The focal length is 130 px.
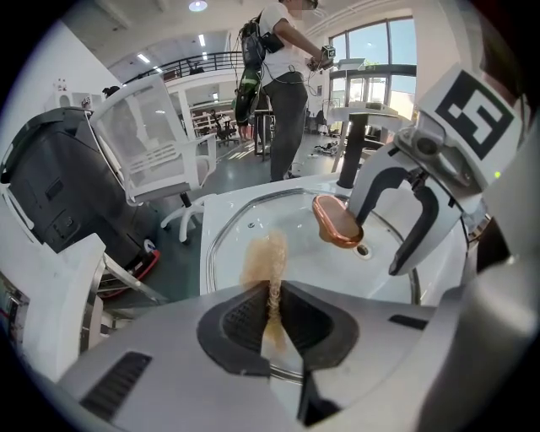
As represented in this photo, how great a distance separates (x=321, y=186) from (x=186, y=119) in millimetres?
5749

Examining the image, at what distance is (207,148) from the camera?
718mm

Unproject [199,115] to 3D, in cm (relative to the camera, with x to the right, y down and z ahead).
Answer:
(-272.1, -385.5, 369.9)

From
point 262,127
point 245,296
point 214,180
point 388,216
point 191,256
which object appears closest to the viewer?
point 245,296

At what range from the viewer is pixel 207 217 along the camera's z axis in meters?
0.231

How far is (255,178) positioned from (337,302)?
1668mm

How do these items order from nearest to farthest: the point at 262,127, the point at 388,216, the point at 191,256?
the point at 388,216 < the point at 191,256 < the point at 262,127

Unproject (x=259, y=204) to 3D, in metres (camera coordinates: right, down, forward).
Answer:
(-0.022, -0.022, 0.250)

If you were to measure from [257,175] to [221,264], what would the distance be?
1631mm

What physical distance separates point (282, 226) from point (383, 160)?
16.6 centimetres

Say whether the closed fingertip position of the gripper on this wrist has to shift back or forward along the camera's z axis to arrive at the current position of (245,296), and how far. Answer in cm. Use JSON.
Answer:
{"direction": "back", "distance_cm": 3.5}

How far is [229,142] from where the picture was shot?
3.644 meters

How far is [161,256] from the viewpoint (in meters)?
0.673

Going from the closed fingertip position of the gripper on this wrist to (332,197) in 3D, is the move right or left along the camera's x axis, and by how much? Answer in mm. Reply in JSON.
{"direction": "right", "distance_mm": 68}

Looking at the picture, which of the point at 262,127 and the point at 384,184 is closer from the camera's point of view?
the point at 384,184

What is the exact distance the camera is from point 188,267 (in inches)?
24.90

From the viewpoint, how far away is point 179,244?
2.469 ft

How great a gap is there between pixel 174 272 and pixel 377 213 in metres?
0.943

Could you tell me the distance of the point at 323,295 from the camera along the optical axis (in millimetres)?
73

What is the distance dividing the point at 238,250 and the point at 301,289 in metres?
0.116

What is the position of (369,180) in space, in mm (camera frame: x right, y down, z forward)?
(103, -37, 109)

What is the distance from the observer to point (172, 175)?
0.513 metres

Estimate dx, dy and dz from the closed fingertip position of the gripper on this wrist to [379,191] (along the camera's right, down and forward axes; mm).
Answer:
(112, -80, 2)

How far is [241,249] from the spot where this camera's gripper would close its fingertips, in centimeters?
8.5

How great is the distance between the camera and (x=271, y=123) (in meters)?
2.125

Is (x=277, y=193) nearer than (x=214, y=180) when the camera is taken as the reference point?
Yes

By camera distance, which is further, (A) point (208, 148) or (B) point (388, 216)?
(A) point (208, 148)
